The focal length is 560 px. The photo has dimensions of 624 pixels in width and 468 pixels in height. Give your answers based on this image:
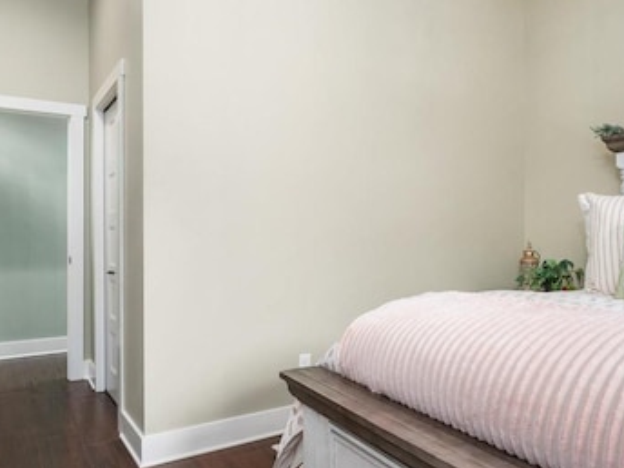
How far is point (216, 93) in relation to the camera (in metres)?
2.99

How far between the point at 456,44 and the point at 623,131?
4.13 feet

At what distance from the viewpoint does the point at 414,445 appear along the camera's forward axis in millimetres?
1484

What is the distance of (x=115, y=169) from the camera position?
371 cm

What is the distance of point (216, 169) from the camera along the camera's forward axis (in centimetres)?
299

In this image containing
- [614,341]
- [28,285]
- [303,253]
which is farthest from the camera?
[28,285]

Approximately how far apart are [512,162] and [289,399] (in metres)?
2.41

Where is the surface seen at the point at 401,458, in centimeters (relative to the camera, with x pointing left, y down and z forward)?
(-25, 62, 155)

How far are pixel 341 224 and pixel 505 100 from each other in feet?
5.75

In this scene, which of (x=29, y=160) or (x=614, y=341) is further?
(x=29, y=160)

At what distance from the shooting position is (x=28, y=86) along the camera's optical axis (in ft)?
13.9

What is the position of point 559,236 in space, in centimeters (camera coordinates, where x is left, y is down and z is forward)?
(-179, 2, 392)

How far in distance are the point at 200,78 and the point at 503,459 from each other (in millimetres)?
2332

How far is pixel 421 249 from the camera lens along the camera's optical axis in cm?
369

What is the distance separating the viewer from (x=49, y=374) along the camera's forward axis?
4.70 meters

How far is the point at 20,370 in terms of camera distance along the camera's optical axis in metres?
4.87

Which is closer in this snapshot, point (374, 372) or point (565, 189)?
point (374, 372)

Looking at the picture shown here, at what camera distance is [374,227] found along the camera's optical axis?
3.49 meters

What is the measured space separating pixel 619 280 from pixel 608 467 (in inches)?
56.0

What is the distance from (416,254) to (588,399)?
249 centimetres

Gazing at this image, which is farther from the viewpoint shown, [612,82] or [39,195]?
[39,195]

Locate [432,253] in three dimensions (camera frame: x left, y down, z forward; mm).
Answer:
(-820, 128, 3734)

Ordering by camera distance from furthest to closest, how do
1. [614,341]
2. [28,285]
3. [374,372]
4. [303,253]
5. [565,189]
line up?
[28,285] → [565,189] → [303,253] → [374,372] → [614,341]
